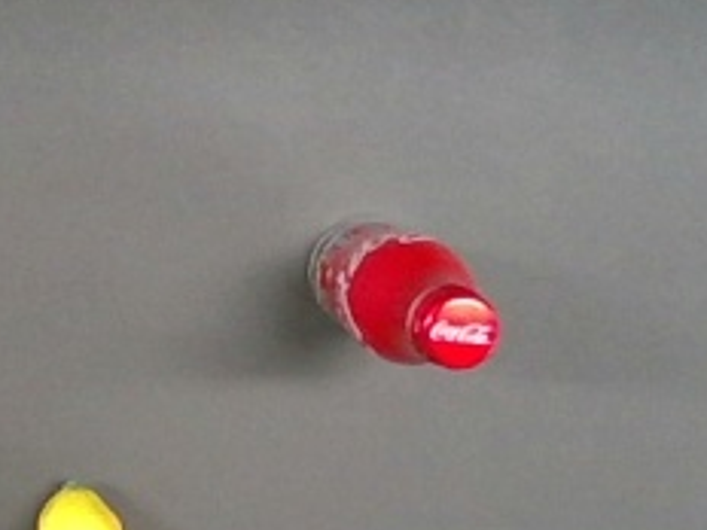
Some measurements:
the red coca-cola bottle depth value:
47 cm.
